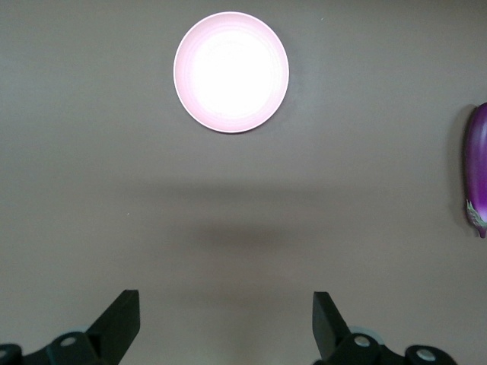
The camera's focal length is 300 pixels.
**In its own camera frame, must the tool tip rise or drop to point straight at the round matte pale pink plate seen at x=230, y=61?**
Up.

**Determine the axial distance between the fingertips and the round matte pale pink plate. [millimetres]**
372 millimeters.

